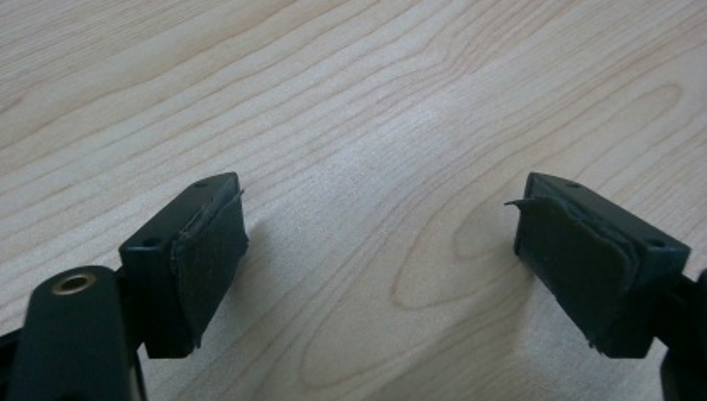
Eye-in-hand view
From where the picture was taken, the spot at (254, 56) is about 13.7 cm away.
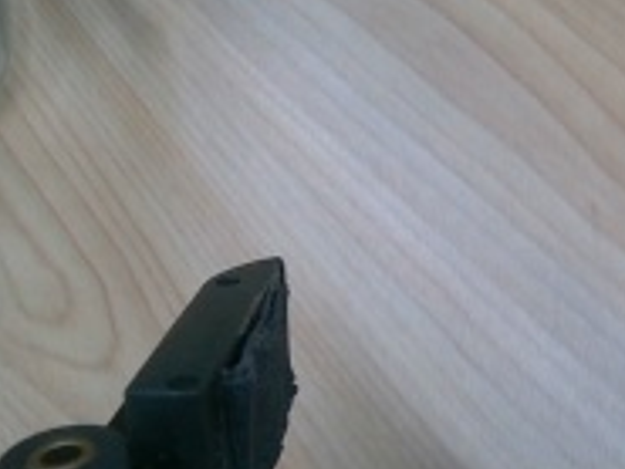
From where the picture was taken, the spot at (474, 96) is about 18.3 cm away.
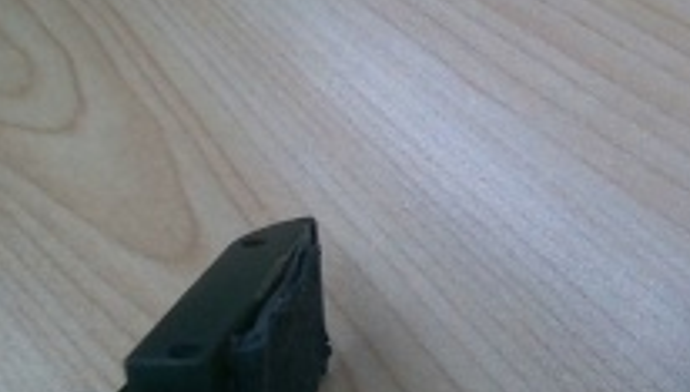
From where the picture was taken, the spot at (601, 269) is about 11.1 cm away.
